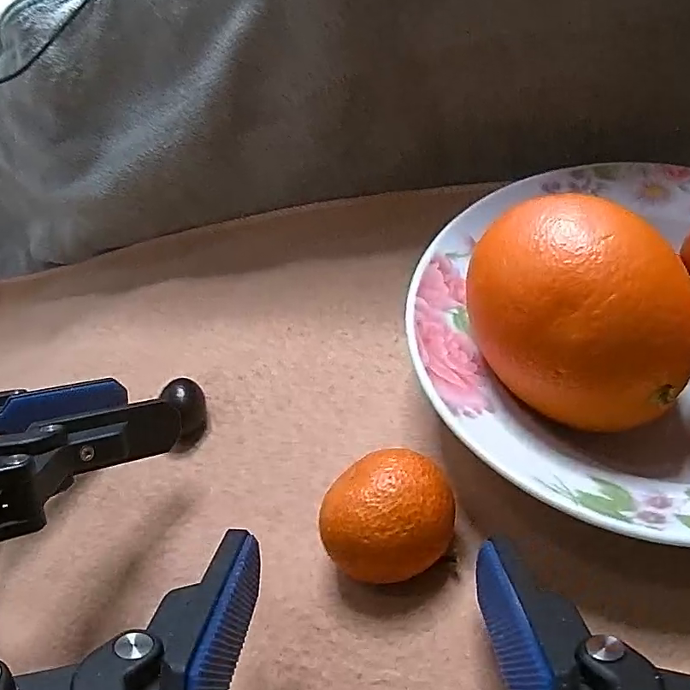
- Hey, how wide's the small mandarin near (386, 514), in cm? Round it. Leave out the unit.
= 4
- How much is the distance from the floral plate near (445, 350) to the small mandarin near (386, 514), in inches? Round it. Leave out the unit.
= 2
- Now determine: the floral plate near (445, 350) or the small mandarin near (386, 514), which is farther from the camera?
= floral plate
